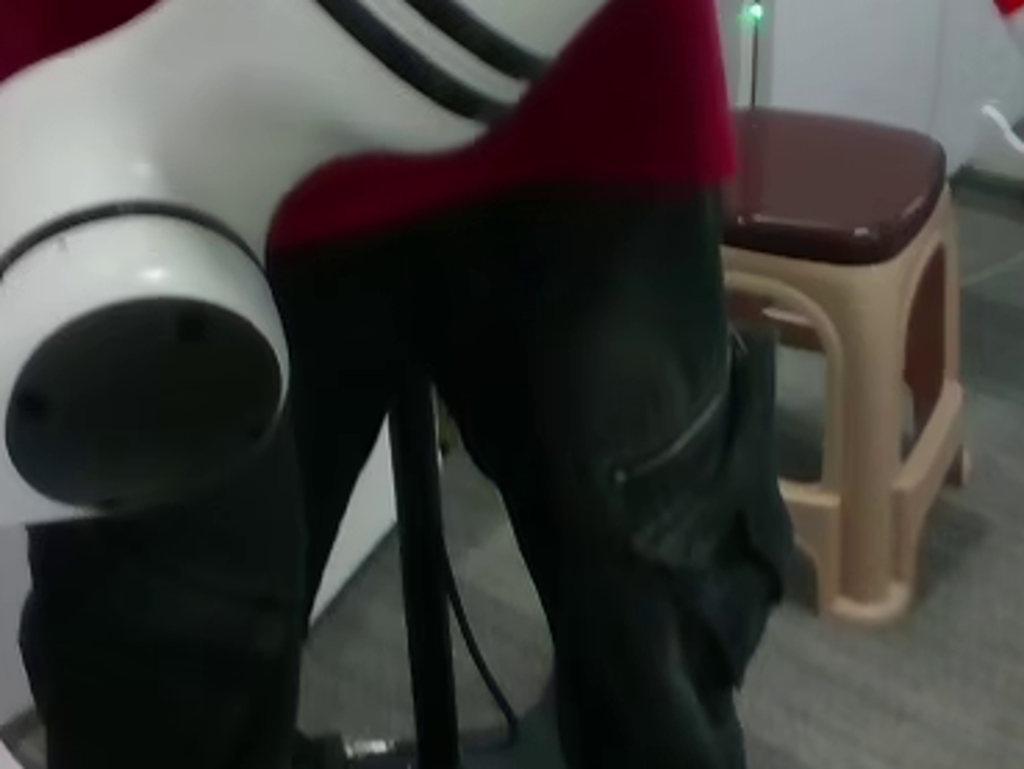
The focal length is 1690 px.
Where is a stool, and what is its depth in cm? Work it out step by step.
Position in the image: (839, 356)
Endpoints: (836, 118), (853, 620)
Span in the image = sqrt((853 - 836)^2 + (620 - 118)^2) = 502 px
Real span ≈ 55.0 cm
Distance from the camera = focal length * real span / span in the image = 1690 * 55.0 / 502 = 185.2 cm
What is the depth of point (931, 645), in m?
1.80
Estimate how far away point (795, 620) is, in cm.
184.2
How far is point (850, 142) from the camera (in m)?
1.84
